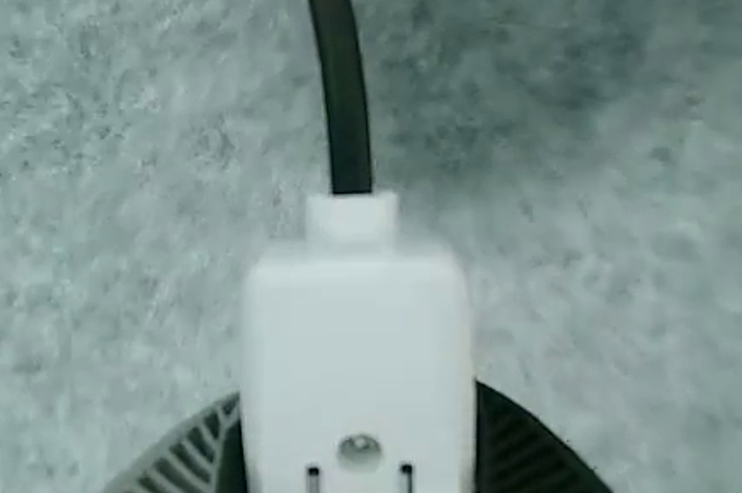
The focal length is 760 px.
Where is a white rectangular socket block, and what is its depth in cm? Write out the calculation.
Location: (359, 371)
Opposite edges: (242, 403), (473, 403)
Apparent span = 473 - 242 = 231 px
Real span ≈ 3.1 cm
Depth = focal length × real span / apparent span = 760 × 3.1 / 231 = 10.2 cm
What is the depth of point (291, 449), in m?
0.104
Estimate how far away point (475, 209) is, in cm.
17.3
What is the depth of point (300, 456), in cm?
10.4
